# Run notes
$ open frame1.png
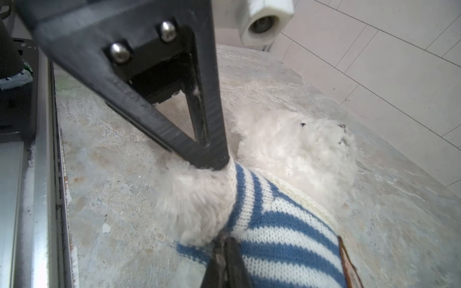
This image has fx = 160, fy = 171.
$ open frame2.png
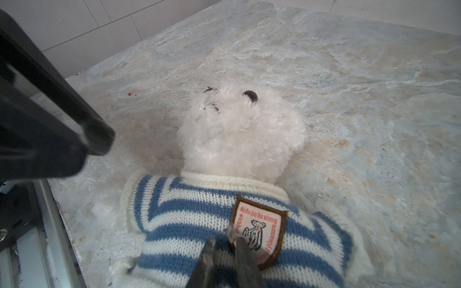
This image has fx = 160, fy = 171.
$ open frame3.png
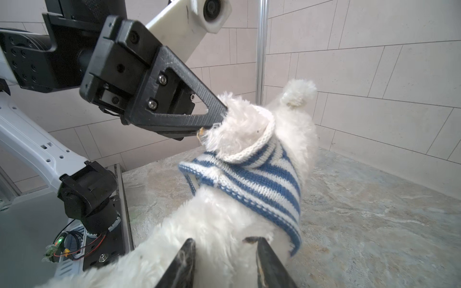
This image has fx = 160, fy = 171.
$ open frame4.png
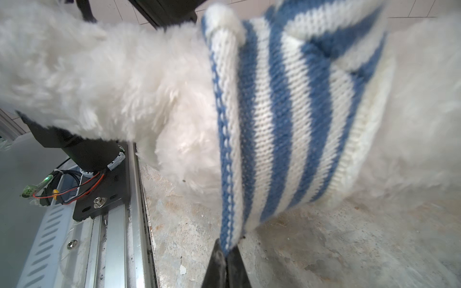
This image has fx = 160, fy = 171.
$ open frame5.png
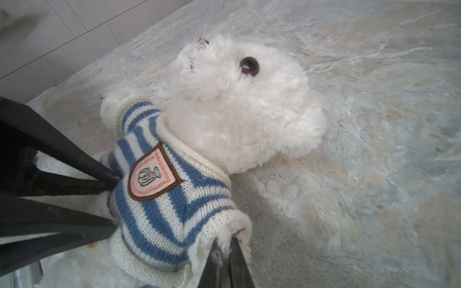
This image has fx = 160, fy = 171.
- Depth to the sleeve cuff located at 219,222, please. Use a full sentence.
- Along the camera's viewing axis, the sleeve cuff located at 219,222 is 0.091 meters out.
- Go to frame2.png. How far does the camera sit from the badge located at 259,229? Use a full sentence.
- Looking through the camera, the badge located at 259,229 is about 0.097 meters away.
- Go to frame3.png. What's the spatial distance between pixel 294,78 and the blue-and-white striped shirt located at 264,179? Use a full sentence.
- A string stretched from pixel 294,78 to the blue-and-white striped shirt located at 264,179 would measure 0.741 meters.
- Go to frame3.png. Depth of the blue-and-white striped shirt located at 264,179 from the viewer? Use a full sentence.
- The blue-and-white striped shirt located at 264,179 lies at roughly 0.108 meters from the camera.
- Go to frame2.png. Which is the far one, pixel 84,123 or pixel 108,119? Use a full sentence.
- Ranking pixel 84,123 and pixel 108,119 by depth, the farther comes out as pixel 108,119.
